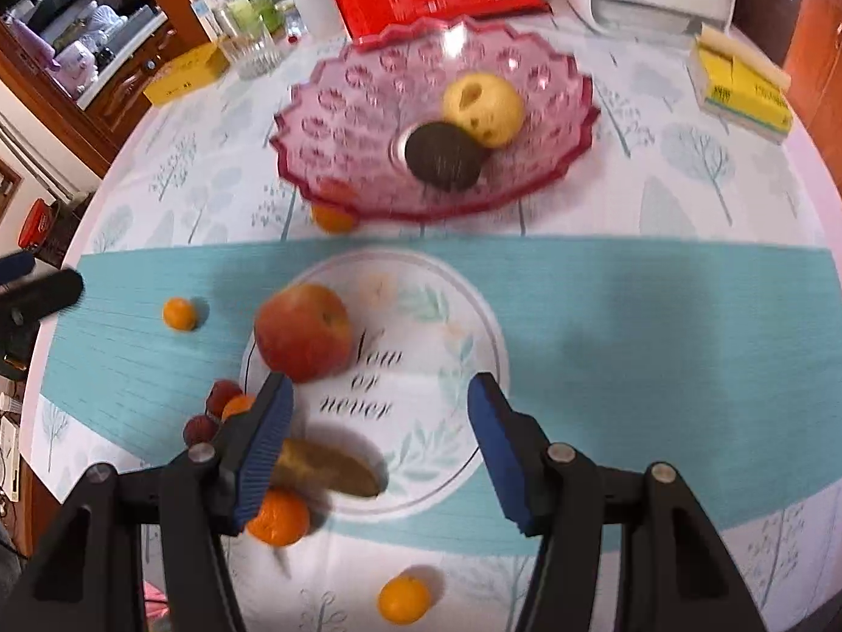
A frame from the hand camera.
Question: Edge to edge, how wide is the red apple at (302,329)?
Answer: 6.4 centimeters

